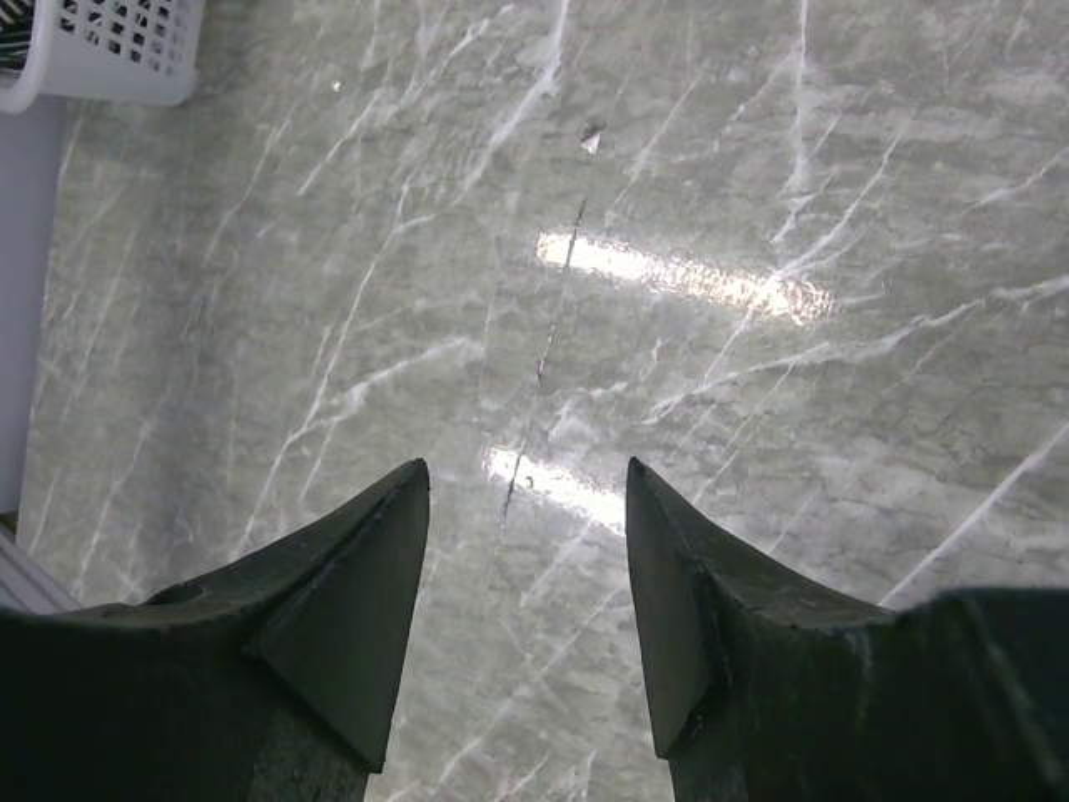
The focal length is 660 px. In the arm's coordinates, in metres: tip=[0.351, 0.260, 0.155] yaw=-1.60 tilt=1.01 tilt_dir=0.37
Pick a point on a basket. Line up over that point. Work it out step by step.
Basket: at (109, 42)
Spot straight below the gripper: (719, 448)
Offset right in the picture ≈ -0.334 m
Offset up in the picture ≈ 0.230 m
Picture right, in the arm's axes = (cos(yaw), sin(yaw)) = (cos(-1.60), sin(-1.60)) = (-0.029, -1.000)
Picture up, in the arm's axes = (-sin(yaw), cos(yaw)) = (1.000, -0.029)
Move = offset right × picture right + offset up × picture up = -0.334 × (-0.029, -1.000) + 0.230 × (1.000, -0.029) = (0.240, 0.327) m
Goal = tip + move = (0.351, 0.260) + (0.240, 0.327) = (0.591, 0.587) m
Distance to move = √(0.240² + 0.327²) = 0.406 m
Lined up already (within 0.02 m)? 0.406 ≥ 0.02, so no
